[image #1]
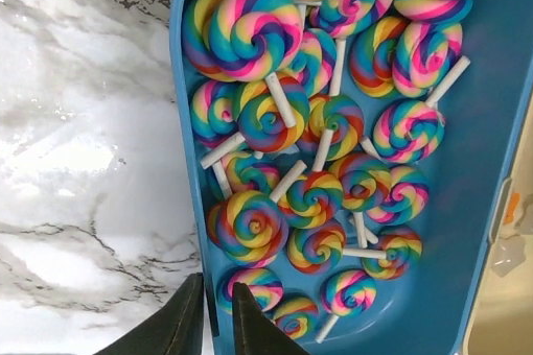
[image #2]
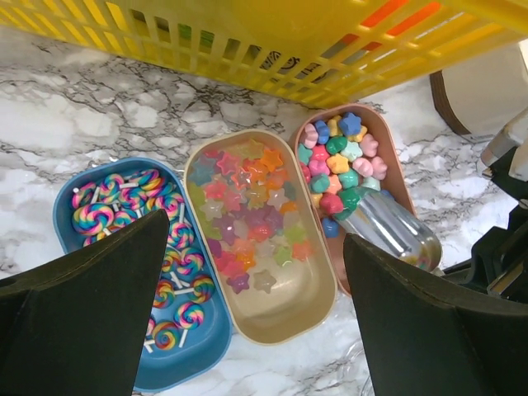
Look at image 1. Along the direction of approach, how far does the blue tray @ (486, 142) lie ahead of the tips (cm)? 3.0cm along the approach axis.
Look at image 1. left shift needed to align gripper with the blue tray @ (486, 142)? no
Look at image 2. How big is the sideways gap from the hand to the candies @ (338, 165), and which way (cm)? Probably 8.0cm to the right.
